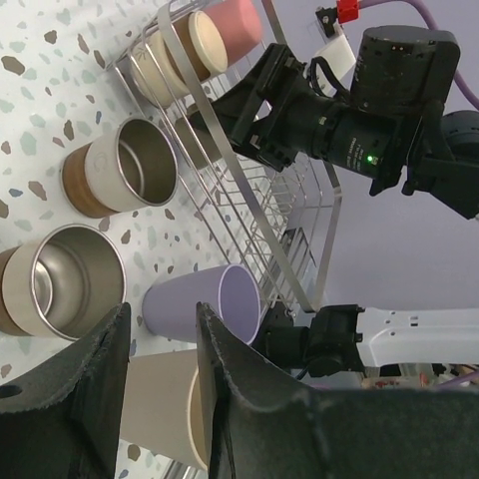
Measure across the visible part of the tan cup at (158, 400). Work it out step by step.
True span ~ 7.0 cm
Edge pixels: (154, 356), (165, 455)
Span in the image = sqrt((165 - 154)**2 + (455 - 356)**2) = 100 px
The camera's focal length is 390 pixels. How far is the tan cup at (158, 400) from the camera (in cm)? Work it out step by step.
Distance from the camera = focal length * true span / span in the image = 390 * 7.0 / 100 = 27.3 cm
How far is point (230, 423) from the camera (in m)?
0.054
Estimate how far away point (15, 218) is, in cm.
31.5
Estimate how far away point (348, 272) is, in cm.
81.5
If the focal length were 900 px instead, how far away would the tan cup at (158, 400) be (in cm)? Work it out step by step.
Distance from the camera = focal length * true span / span in the image = 900 * 7.0 / 100 = 63.0 cm
